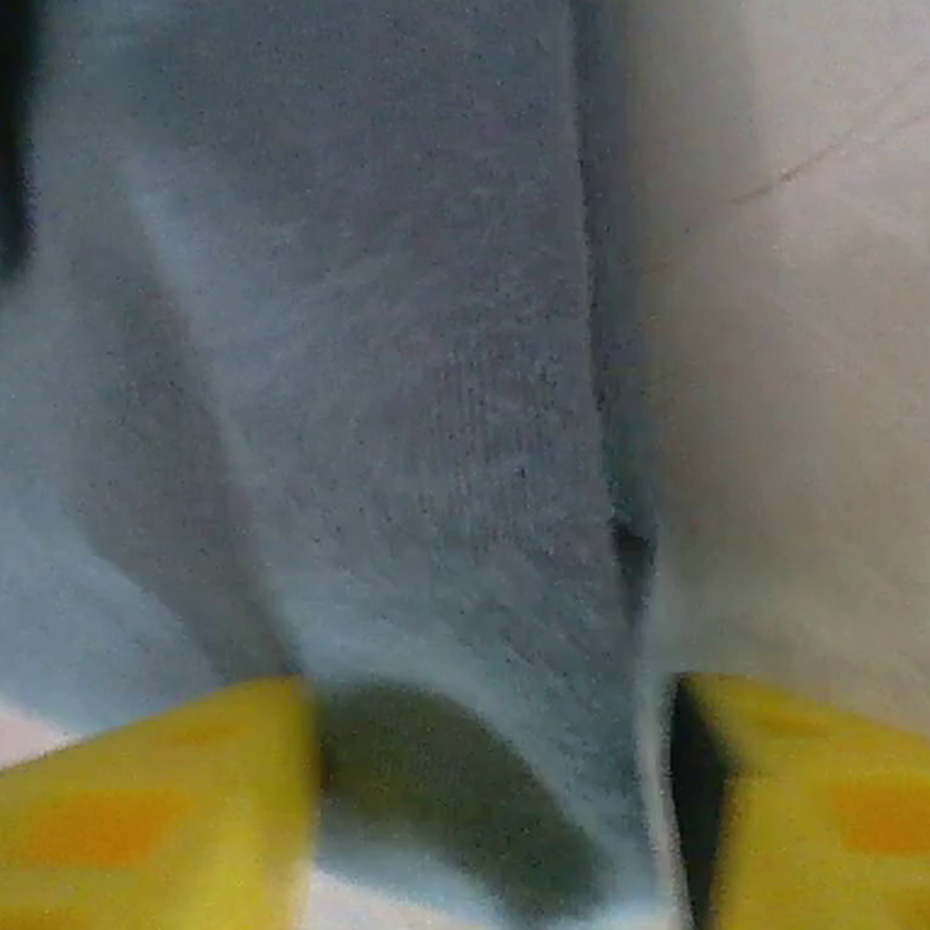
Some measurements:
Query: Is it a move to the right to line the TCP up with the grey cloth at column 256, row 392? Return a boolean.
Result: false
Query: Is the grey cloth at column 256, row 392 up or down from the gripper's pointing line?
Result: up
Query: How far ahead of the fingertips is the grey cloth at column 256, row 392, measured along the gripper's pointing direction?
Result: 18 millimeters
